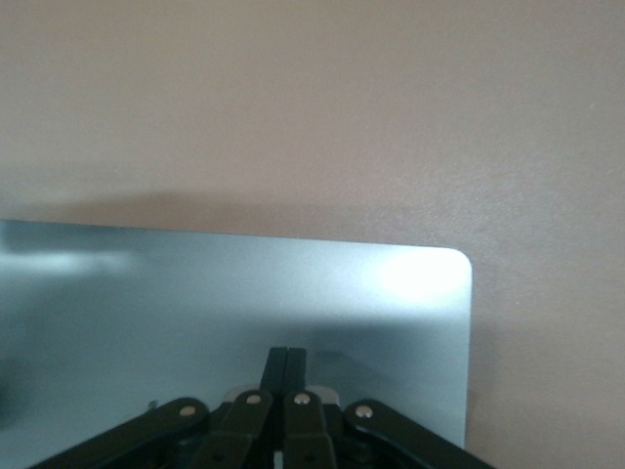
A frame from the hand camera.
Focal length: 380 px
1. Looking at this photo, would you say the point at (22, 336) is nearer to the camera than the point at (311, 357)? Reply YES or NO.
NO
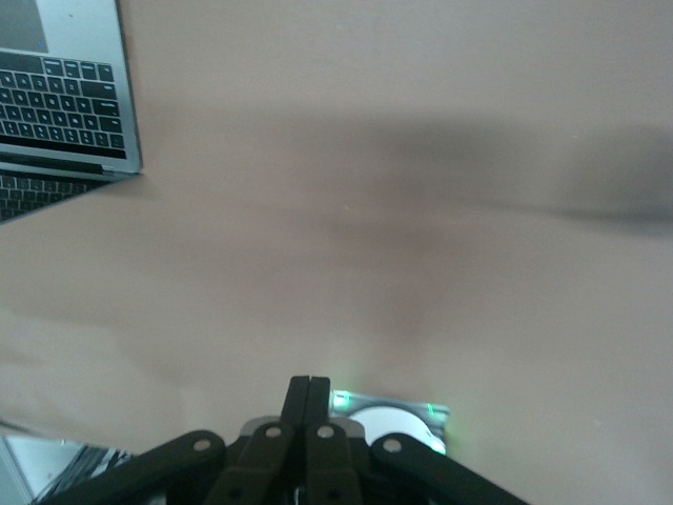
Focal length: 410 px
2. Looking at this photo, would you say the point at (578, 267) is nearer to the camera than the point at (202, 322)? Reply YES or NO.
YES
